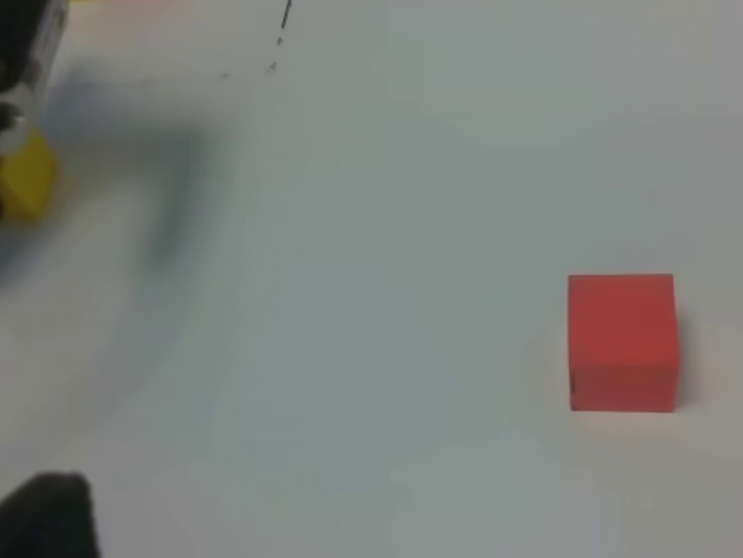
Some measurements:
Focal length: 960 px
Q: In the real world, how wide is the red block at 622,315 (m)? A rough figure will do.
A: Around 0.04 metres
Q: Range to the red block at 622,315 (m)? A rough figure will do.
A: Around 0.36 metres
